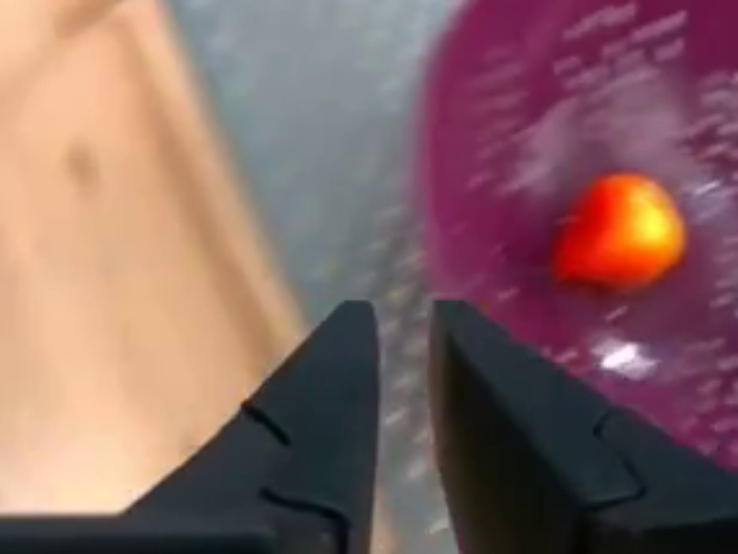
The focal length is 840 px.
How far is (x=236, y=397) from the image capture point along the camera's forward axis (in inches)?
14.69

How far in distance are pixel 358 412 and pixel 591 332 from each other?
0.169 metres

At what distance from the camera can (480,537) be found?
87mm

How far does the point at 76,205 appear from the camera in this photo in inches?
14.91

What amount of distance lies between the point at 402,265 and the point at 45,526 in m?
0.222

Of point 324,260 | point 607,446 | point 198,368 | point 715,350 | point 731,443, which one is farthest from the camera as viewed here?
point 198,368

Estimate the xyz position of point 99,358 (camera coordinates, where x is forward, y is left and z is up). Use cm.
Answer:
(36.7, 11.7, -3.5)

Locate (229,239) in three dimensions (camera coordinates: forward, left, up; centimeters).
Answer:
(38.7, 6.5, 1.8)

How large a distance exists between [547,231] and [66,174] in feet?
0.782

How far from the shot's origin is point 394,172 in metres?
0.263

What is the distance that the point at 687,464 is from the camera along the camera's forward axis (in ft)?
0.219

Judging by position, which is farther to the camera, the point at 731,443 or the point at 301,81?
the point at 301,81

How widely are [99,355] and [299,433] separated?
31.7 centimetres

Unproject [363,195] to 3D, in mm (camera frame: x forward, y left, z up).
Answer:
(259, 2, 25)

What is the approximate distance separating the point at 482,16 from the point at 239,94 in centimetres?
8.7

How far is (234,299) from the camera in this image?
38.2 cm

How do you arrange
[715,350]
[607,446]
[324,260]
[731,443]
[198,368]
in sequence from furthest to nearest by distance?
1. [198,368]
2. [324,260]
3. [715,350]
4. [731,443]
5. [607,446]

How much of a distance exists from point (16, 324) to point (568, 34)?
262 mm

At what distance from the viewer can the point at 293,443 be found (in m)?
0.070

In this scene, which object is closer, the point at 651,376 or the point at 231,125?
the point at 651,376

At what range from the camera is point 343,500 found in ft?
0.207

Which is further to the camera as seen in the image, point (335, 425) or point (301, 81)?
point (301, 81)

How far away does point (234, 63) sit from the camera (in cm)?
26.1
